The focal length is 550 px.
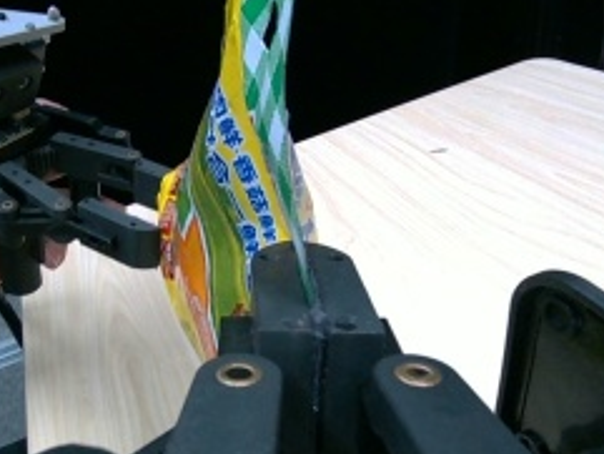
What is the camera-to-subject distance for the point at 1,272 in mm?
307

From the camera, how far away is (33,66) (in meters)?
0.271

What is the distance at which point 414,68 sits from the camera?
1.514 meters

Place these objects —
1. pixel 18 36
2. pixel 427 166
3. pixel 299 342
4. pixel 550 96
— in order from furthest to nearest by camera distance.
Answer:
1. pixel 550 96
2. pixel 427 166
3. pixel 18 36
4. pixel 299 342

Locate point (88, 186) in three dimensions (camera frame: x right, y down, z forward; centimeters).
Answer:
(-11.9, -2.2, 29.5)

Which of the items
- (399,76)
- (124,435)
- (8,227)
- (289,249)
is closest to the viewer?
(289,249)

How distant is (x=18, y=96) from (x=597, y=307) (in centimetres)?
27.0

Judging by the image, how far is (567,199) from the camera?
1.369 feet

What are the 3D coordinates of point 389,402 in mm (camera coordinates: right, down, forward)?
(11, 22, 69)

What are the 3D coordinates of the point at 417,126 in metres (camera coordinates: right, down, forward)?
(0.112, -0.098, 0.553)

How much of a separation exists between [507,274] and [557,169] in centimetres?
13.7

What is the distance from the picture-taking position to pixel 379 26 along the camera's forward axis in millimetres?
1400

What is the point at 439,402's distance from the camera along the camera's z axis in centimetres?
6.8

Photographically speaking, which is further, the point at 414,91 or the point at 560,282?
the point at 414,91

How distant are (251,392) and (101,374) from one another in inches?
11.93

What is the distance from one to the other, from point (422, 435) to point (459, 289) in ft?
1.001

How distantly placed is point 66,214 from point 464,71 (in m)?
1.535

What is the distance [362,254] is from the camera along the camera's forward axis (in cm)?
39.8

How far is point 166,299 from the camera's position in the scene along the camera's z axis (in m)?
0.387

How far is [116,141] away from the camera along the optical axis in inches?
11.30

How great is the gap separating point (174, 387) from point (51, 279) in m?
0.180

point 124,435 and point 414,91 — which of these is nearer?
point 124,435

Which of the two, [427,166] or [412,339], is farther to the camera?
[427,166]
